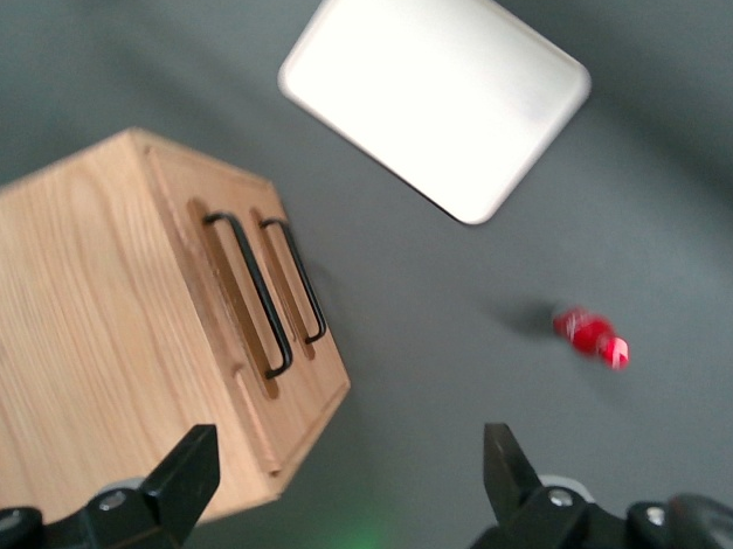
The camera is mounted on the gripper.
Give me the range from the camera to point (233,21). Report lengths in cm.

Its depth is about 70.1 cm.

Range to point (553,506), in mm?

Roughly 91 mm.

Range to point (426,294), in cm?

About 68.1 cm.

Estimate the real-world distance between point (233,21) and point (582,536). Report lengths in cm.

Just about 79.9 cm.

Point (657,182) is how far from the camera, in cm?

61.3 cm, roughly.

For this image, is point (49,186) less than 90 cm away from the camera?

yes

